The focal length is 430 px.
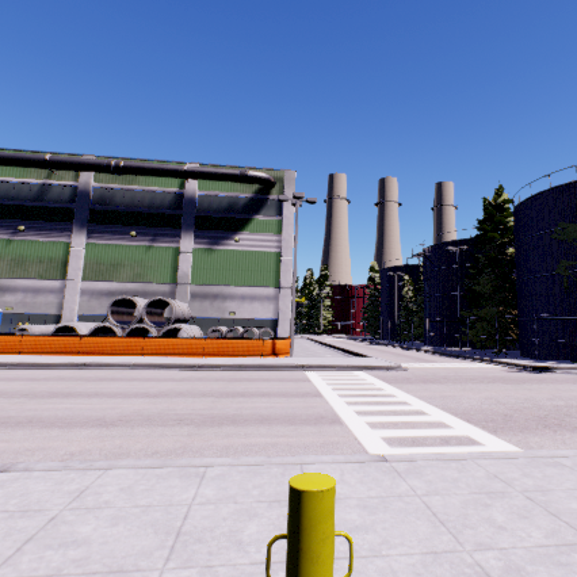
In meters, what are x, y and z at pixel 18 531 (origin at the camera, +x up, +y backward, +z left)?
(-2.17, -4.42, 2.40)

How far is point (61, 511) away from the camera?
15.9ft

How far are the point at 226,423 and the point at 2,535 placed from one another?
5.90m

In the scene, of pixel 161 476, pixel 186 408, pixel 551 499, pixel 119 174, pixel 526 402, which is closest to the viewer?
pixel 551 499

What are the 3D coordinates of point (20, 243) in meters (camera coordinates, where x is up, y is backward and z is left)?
(3.61, -35.29, 20.04)

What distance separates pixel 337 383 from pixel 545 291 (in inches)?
824

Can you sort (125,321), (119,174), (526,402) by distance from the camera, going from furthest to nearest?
(119,174) > (125,321) > (526,402)

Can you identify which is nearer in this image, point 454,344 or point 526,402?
point 526,402

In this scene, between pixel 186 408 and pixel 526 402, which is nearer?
pixel 186 408

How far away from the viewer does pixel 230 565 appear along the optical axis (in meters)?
3.71

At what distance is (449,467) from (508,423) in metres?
5.01

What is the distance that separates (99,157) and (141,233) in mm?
7093

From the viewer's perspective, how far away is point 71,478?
580cm

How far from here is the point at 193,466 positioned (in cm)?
618

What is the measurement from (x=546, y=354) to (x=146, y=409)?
91.8 ft

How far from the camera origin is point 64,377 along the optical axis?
18285mm

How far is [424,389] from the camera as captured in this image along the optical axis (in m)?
15.5

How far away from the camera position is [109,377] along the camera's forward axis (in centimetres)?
1839

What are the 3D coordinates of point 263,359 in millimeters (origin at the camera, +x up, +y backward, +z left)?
(-3888, -24876, 1261)

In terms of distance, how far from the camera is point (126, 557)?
3892 mm

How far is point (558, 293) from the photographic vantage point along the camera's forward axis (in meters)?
28.1

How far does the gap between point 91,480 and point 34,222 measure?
34992 millimetres

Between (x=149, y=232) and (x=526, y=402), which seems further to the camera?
(x=149, y=232)
